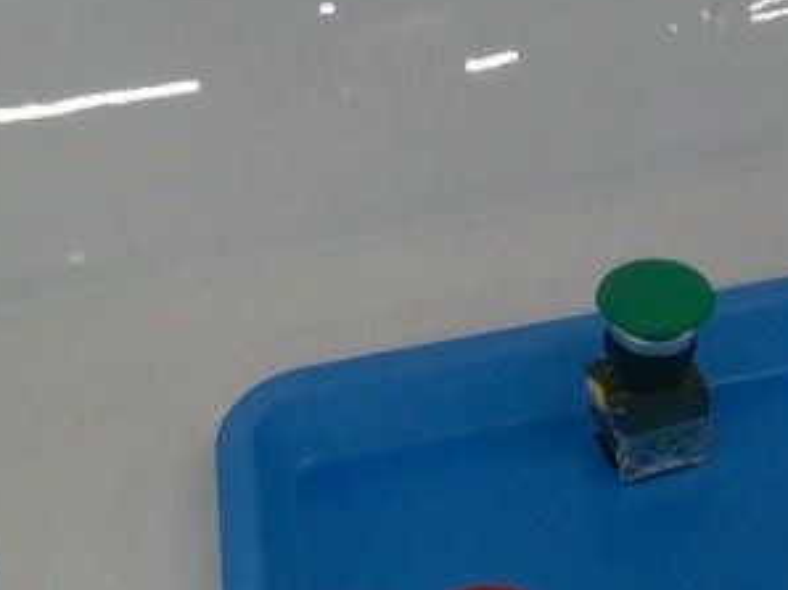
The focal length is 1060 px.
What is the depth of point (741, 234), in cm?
51.0
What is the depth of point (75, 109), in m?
0.526
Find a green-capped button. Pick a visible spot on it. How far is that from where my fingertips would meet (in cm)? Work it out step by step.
Where the fingertips would meet: at (429, 567), depth: about 10.0 cm
Green-capped button: at (654, 300), depth: about 35.6 cm
Ahead = object depth - fingertip depth = 35.6 - 10.0 = 25.6 cm
Right of the fingertips: about 9.8 cm
Down from the fingertips: about -3.2 cm
Distance = sqrt(ahead^2 + right^2 + down^2) = sqrt(25.6^2 + 9.8^2 + (-3.2)^2) = 27.6 cm
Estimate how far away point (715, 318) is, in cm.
41.7
